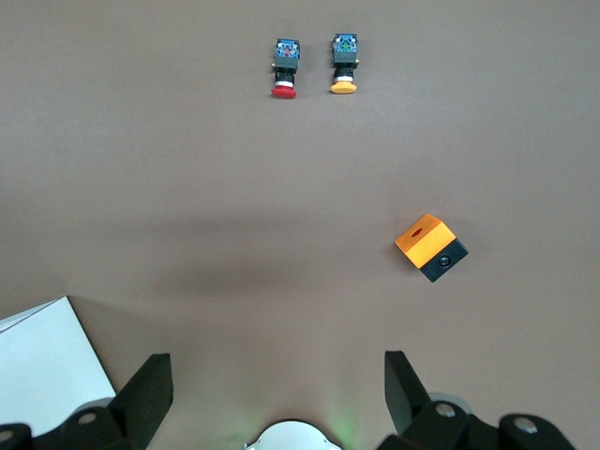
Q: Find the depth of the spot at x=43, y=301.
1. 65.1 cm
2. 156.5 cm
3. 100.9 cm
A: 1
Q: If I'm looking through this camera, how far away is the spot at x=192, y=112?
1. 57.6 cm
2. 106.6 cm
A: 1
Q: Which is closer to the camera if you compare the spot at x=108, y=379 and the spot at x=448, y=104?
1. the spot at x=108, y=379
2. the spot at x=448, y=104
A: 2
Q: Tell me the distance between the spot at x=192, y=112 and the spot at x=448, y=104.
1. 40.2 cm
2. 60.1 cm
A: 1
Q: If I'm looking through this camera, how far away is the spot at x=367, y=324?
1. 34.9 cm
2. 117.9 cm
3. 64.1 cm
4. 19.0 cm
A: 3
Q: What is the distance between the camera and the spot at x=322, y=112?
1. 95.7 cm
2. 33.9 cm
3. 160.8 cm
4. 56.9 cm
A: 4
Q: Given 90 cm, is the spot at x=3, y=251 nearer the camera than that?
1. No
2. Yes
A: 2
